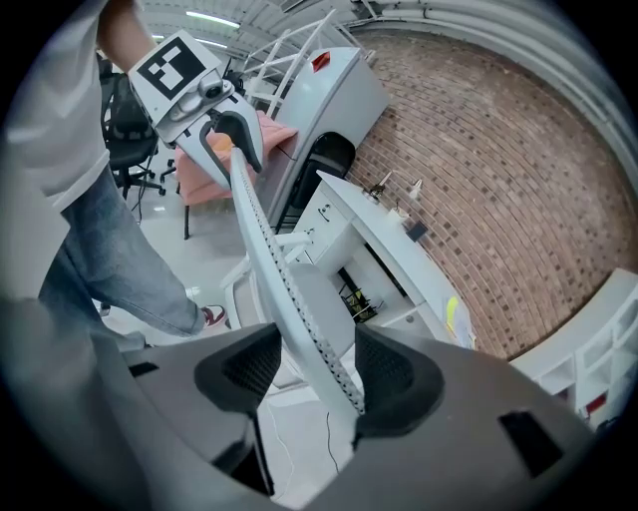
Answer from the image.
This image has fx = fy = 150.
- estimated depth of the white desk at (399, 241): 74.8 centimeters
